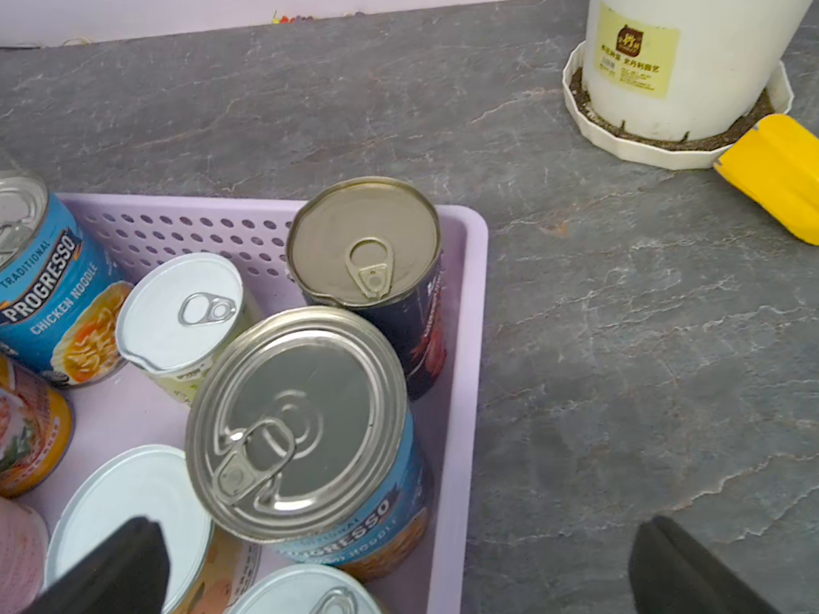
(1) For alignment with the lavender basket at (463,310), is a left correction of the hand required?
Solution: no
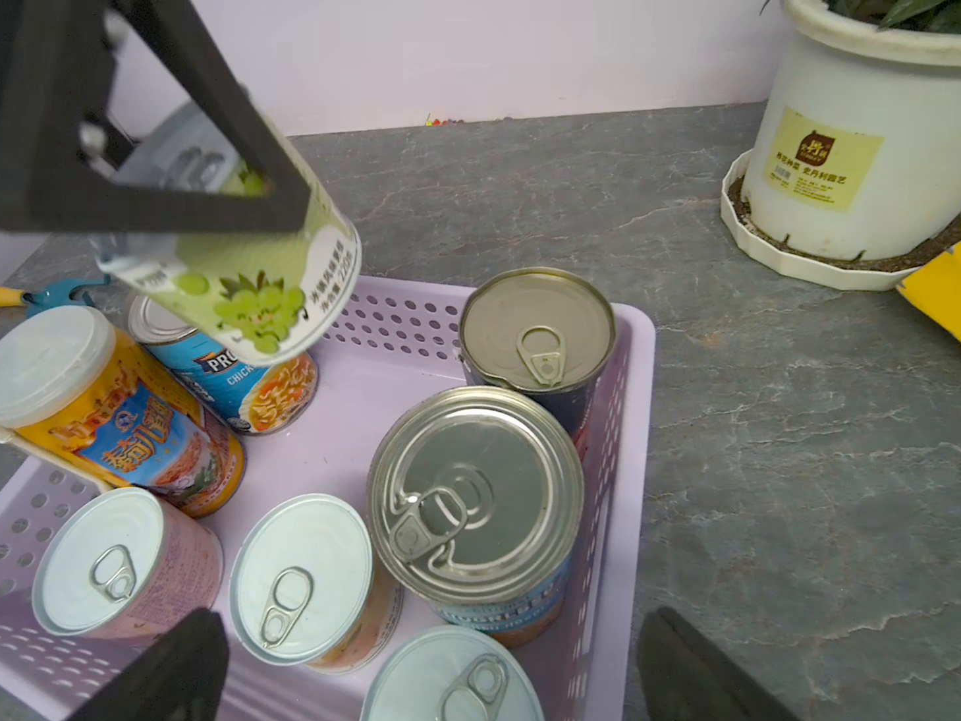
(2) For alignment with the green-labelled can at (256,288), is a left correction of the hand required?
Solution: yes
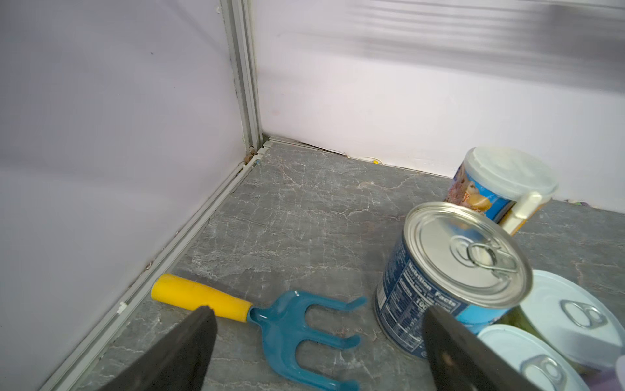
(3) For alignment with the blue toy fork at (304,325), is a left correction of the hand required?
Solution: yes
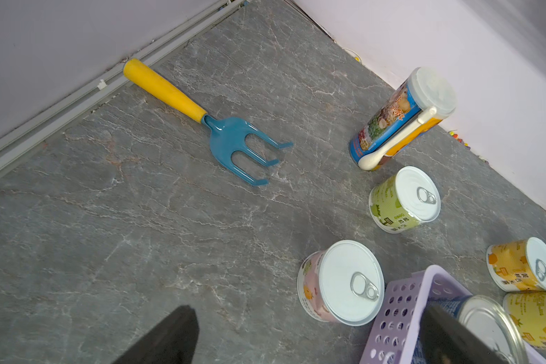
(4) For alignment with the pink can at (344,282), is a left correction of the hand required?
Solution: no
